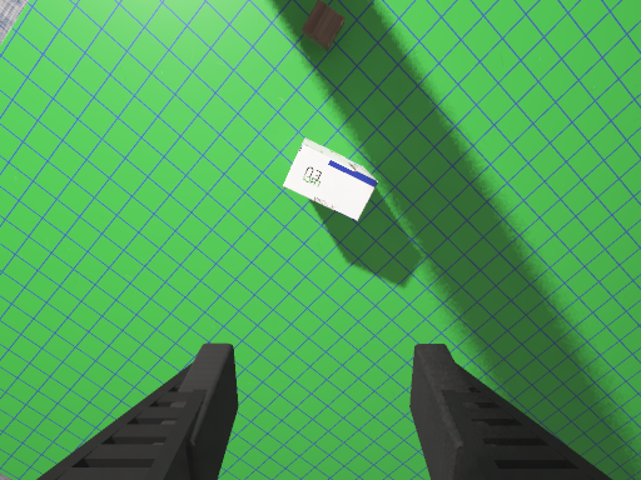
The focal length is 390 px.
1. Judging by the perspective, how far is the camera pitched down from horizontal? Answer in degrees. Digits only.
72
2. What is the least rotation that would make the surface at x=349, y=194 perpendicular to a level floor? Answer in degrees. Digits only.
90
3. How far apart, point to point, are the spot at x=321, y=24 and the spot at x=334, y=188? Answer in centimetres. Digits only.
14.5
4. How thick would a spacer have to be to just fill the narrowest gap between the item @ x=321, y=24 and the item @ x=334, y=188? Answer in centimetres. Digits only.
7.8
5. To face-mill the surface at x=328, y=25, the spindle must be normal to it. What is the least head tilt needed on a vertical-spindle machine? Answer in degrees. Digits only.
0
